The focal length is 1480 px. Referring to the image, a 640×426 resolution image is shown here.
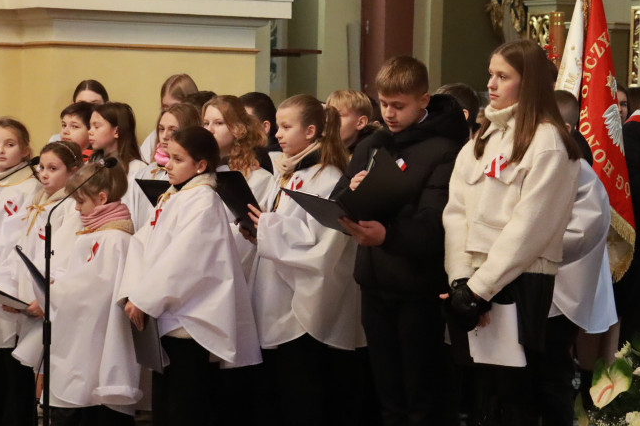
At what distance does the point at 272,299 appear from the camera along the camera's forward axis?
5775mm

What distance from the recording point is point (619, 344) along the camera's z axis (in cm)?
715

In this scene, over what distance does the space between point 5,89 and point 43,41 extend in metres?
0.36

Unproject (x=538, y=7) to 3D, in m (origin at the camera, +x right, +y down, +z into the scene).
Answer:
(2.17, -2.04, 14.72)

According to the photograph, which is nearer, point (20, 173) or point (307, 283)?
point (307, 283)

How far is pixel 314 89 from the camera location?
13.7 m

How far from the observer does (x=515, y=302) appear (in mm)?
4728

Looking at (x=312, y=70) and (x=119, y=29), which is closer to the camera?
(x=119, y=29)

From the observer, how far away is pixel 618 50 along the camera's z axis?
43.9ft

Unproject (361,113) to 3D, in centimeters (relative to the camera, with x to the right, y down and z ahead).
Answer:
(18, -42, 630)

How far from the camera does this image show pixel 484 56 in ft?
50.3

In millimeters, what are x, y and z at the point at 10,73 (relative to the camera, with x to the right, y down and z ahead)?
(-1662, -749, 7949)

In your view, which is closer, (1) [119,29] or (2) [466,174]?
(2) [466,174]

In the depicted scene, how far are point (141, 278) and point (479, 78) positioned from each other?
33.9 ft

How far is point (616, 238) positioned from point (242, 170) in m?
1.94

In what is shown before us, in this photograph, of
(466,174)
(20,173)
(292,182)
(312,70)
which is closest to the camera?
(466,174)

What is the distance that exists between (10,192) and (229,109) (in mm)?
1292

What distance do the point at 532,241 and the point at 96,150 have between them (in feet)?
8.50

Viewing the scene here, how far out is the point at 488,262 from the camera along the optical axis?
4631 millimetres

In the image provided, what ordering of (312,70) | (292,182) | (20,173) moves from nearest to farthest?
(292,182) < (20,173) < (312,70)

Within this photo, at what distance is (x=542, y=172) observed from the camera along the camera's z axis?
4.63m

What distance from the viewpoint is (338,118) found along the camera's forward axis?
5.79 meters

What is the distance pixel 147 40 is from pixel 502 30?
7974 mm
